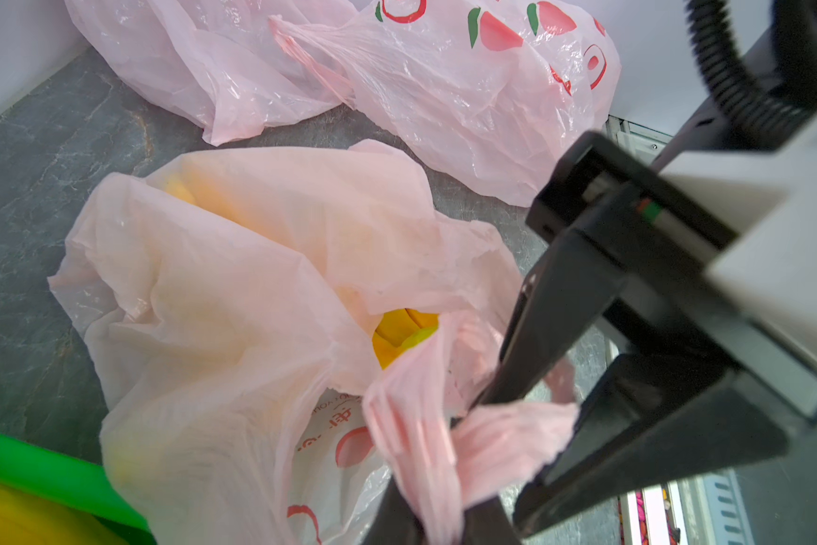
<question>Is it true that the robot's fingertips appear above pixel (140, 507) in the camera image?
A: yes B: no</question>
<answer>A</answer>
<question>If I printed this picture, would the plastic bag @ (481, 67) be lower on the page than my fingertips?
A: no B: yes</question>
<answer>A</answer>
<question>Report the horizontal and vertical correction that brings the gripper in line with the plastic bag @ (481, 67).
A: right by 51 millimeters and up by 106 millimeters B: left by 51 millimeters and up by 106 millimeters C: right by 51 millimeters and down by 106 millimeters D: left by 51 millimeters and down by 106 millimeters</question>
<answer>A</answer>
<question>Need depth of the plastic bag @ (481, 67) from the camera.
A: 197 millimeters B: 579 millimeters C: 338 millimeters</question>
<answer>C</answer>
